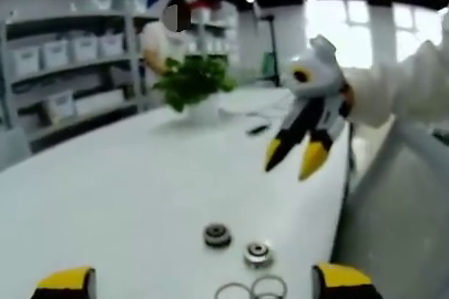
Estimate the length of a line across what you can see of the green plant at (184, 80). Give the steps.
Actual span: about 29.3 cm
Edge pixels: (161, 90), (225, 64)
Apparent span = sqrt((225 - 161)^2 + (90 - 64)^2) = 69 px
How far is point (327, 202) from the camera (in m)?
0.40
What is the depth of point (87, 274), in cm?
9.3
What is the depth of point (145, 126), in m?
1.11
